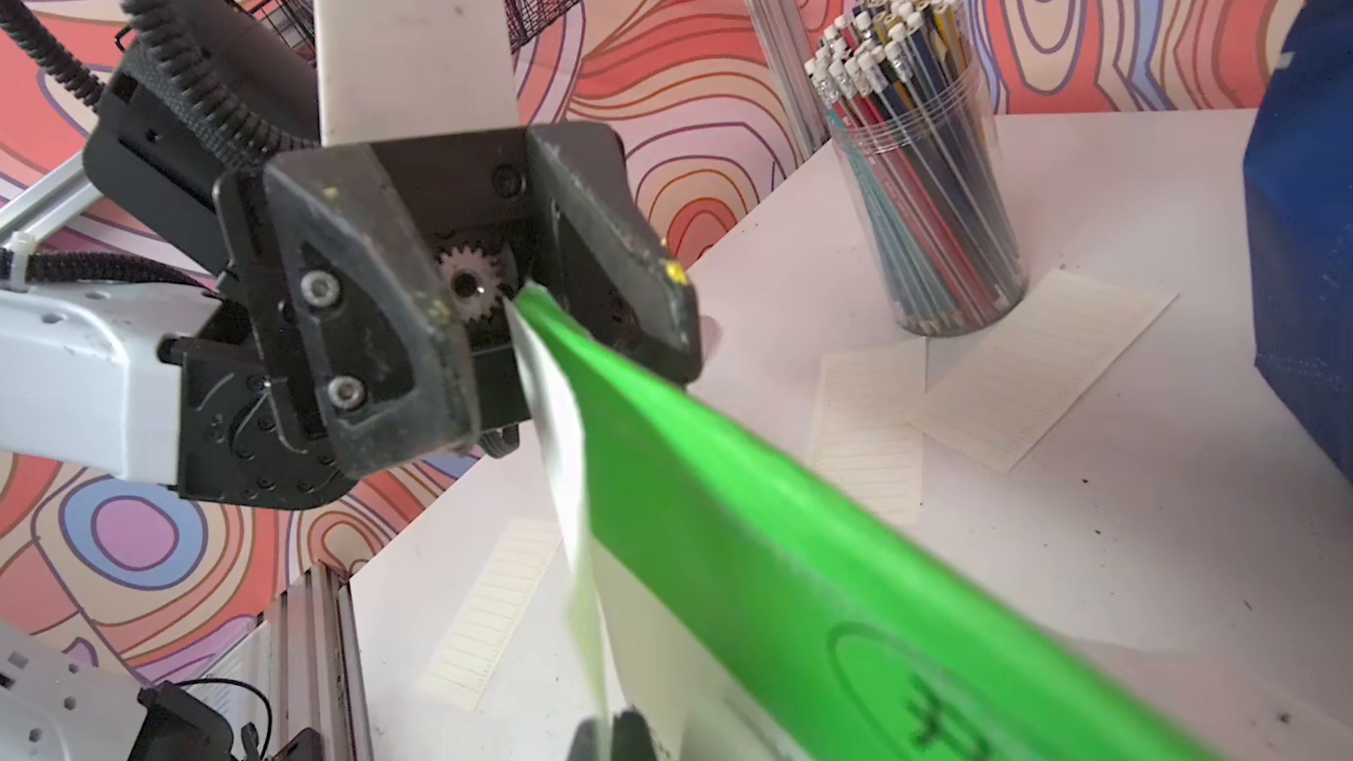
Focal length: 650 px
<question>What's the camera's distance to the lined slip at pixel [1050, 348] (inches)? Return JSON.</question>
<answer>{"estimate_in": 15.1}</answer>
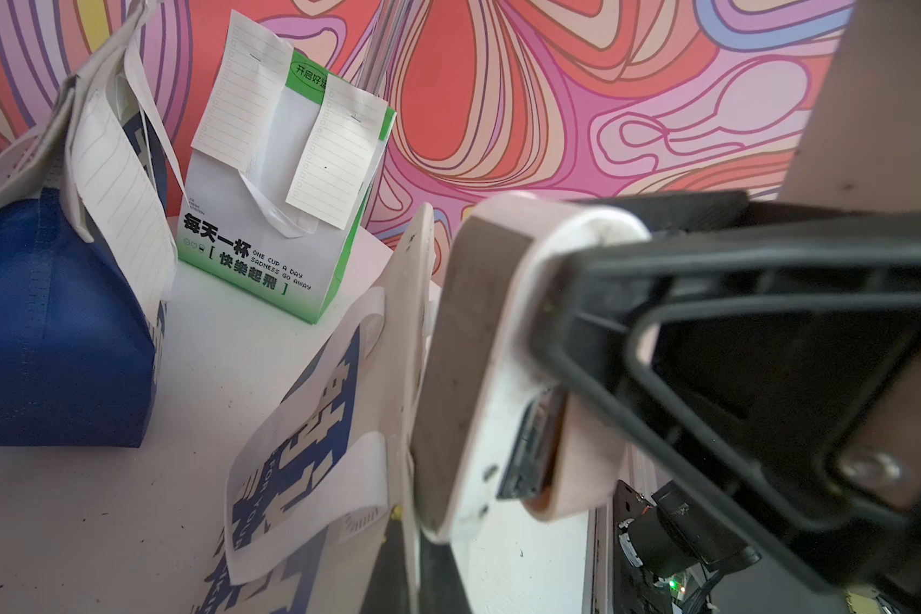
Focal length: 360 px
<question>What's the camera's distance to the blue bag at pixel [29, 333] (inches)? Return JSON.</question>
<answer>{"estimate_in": 8.3}</answer>
